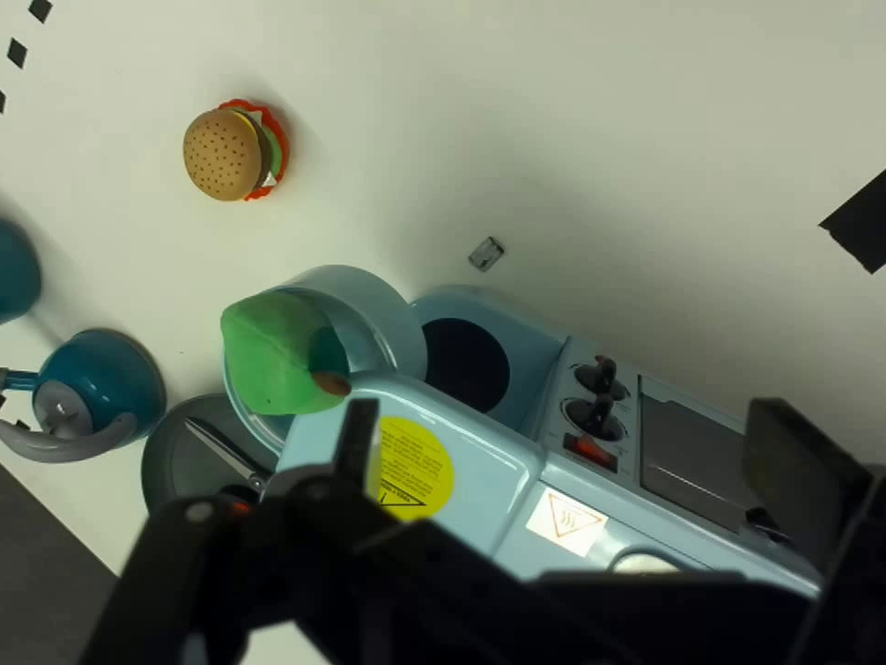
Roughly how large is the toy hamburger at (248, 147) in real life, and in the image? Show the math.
Physical span ≈ 8.0 cm
Edge pixels: (189, 176), (282, 131)
Span in the image = √((282 - 189)² + (176 - 131)²) = 103 px
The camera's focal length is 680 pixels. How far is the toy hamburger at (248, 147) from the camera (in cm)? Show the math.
Distance = focal length × physical span / span in the image = 680 × 8.0 / 103 = 52.8 cm
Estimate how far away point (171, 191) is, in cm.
60.1
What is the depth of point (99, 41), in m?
0.572
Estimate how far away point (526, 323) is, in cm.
50.7
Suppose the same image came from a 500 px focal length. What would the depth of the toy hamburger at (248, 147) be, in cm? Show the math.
Distance = focal length × physical span / span in the image = 500 × 8.0 / 103 = 38.8 cm
